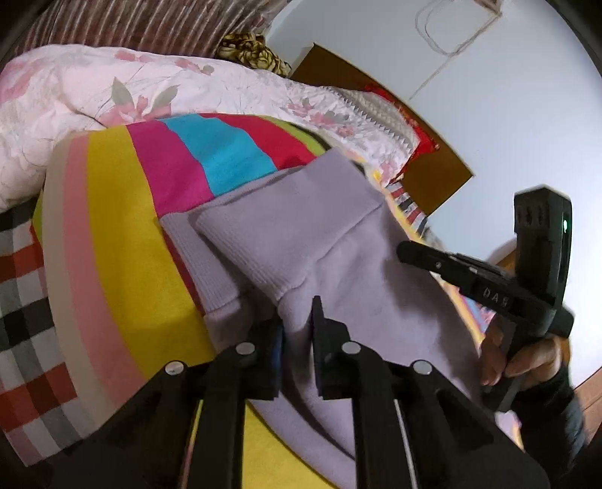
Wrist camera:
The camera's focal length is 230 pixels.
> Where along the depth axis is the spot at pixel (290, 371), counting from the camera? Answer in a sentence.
The spot at pixel (290, 371) sits about 9.4cm away.
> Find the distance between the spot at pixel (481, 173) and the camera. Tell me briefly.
About 112.6cm.
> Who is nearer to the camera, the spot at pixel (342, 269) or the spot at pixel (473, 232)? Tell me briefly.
The spot at pixel (342, 269), I think.
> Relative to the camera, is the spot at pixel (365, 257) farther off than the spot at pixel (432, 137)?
No
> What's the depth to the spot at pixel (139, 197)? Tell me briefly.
Depth: 11.6cm.
